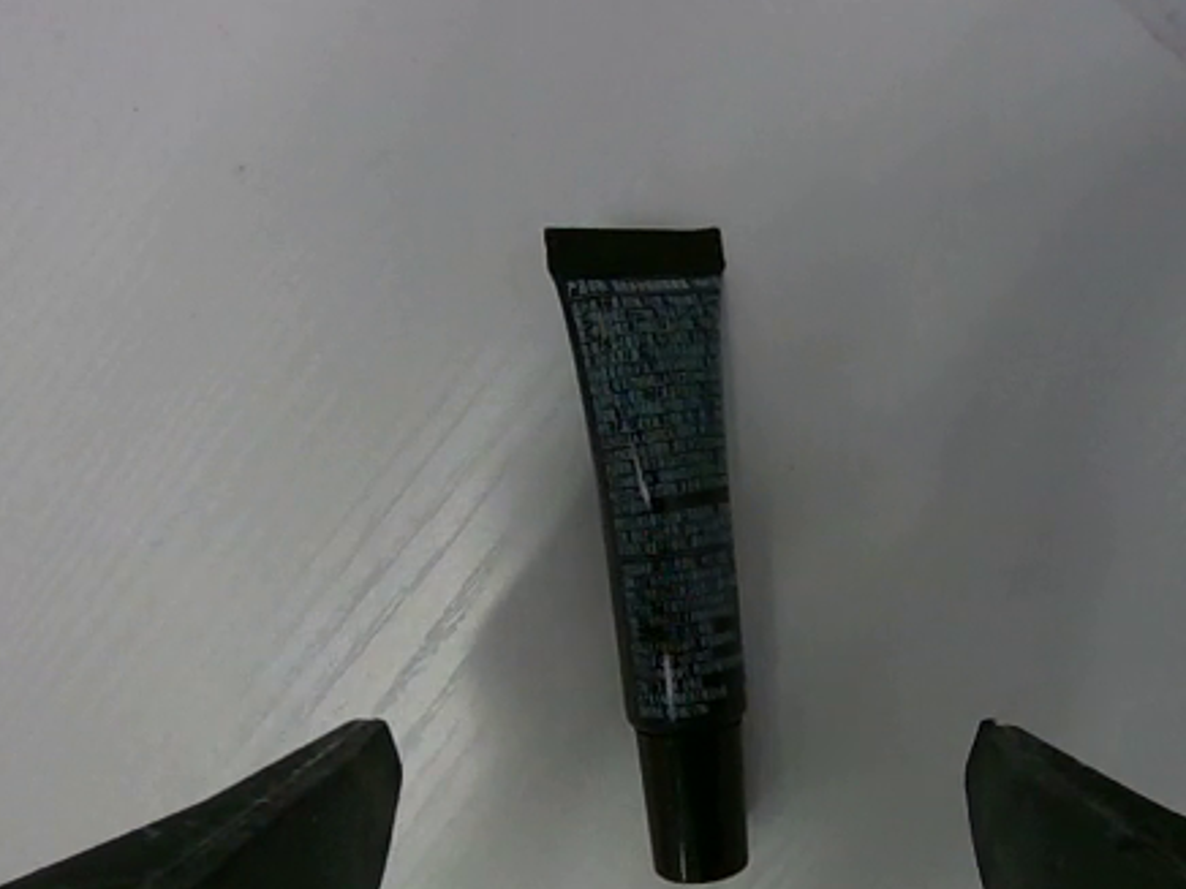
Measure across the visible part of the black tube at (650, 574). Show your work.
Real size ≈ 9.7 cm
Edge pixels: (633, 230), (666, 879)
Size in pixels = √((666 - 633)² + (879 - 230)²) = 650 px
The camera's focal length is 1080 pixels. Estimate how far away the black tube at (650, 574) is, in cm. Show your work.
Depth = focal length · real size / size in pixels = 1080 · 9.7 / 650 = 16.1 cm
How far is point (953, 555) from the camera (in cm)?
16.8
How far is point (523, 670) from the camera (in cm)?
17.5
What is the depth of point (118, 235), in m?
0.168
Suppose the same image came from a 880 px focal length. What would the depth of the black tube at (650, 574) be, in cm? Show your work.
Depth = focal length · real size / size in pixels = 880 · 9.7 / 650 = 13.1 cm
